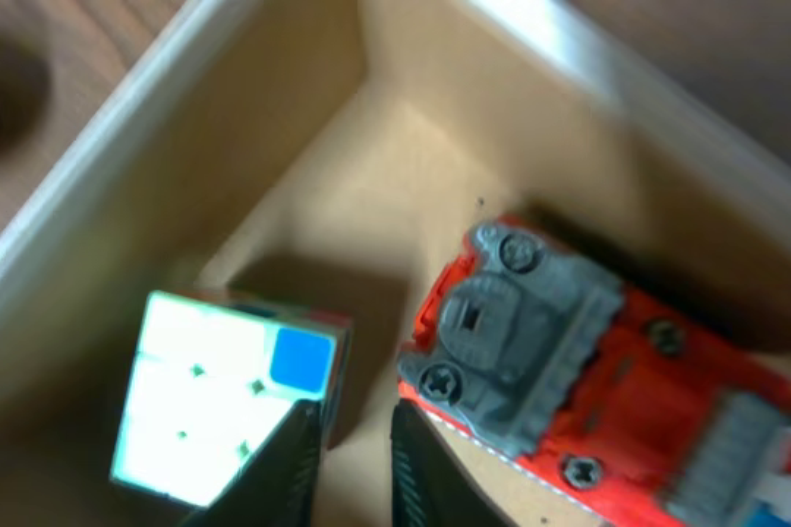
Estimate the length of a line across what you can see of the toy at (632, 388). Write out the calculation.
Physical span ≈ 5.5 cm
Opposite edges: (568, 496), (677, 314)
Apparent span = √((677 − 568)² + (496 − 314)²) = 212 px
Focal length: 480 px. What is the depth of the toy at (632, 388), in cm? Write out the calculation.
Distance from the camera = focal length × physical span ÷ apparent span = 480 × 5.5 ÷ 212 = 12.5 cm
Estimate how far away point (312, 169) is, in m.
0.190
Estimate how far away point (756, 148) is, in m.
0.174
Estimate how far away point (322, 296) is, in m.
0.189
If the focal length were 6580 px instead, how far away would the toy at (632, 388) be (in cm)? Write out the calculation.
Distance from the camera = focal length × physical span ÷ apparent span = 6580 × 5.5 ÷ 212 = 170.7 cm
